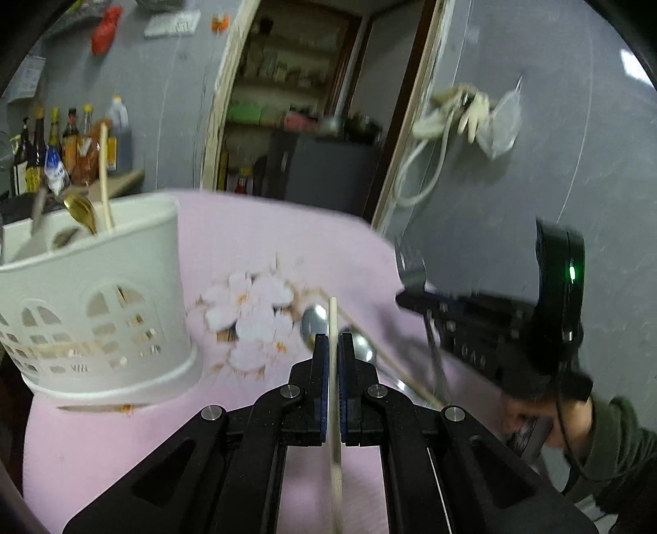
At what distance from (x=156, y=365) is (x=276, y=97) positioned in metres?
2.14

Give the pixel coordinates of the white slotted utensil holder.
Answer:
(94, 296)

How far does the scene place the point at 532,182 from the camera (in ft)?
1.73

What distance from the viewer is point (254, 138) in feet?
5.75

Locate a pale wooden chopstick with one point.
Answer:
[333,316]

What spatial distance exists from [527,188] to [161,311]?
86.0 cm

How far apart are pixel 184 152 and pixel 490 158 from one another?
1.00 metres

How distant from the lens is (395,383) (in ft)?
0.68

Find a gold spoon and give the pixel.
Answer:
(79, 212)

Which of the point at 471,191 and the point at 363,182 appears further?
the point at 363,182

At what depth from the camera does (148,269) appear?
0.11 meters

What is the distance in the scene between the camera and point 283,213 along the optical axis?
0.46 meters

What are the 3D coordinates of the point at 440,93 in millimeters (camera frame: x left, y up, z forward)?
(-419, 694, 698)

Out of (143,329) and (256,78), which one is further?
(256,78)

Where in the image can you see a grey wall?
(575, 164)

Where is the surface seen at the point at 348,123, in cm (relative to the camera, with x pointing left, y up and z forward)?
(-10.5, 85.9, 122.1)

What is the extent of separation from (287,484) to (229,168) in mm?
2020

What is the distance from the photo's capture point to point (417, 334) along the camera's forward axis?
26.8 centimetres

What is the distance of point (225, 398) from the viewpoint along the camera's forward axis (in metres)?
0.16

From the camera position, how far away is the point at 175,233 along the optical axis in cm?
12.5

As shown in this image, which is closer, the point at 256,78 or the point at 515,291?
the point at 515,291
